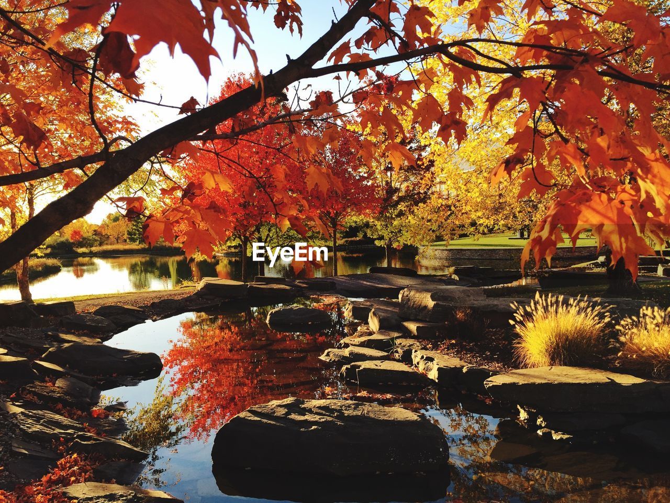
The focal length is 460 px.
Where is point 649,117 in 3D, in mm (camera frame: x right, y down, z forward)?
(1384, -591, 2025)

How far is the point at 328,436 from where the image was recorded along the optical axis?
4949 mm

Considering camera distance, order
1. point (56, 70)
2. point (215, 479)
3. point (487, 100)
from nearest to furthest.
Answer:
1. point (487, 100)
2. point (56, 70)
3. point (215, 479)

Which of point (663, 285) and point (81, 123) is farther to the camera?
point (663, 285)

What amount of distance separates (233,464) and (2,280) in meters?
32.5

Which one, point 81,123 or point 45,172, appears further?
point 81,123

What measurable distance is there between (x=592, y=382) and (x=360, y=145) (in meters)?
4.84

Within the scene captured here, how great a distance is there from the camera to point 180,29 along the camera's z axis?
1.10m

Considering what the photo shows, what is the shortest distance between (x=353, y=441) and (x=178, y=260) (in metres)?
44.5

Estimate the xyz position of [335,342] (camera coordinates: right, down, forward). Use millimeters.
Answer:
(17, 2030, 10227)

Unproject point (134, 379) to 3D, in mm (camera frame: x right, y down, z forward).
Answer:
(-3532, 2249, 8117)

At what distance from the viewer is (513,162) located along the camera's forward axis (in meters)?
2.50

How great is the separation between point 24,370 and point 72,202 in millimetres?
5891

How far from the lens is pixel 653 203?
186 cm

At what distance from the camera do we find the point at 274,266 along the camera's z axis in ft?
113

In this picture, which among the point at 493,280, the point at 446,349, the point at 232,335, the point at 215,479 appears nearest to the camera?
the point at 215,479

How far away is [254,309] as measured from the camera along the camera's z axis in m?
14.8

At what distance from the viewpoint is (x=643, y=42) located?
1.99m

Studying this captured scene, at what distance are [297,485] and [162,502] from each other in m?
1.38

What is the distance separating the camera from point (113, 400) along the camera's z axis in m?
7.01

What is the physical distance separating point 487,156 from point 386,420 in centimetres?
832

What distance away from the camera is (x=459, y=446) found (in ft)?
17.7

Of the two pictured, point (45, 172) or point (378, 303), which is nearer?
point (45, 172)
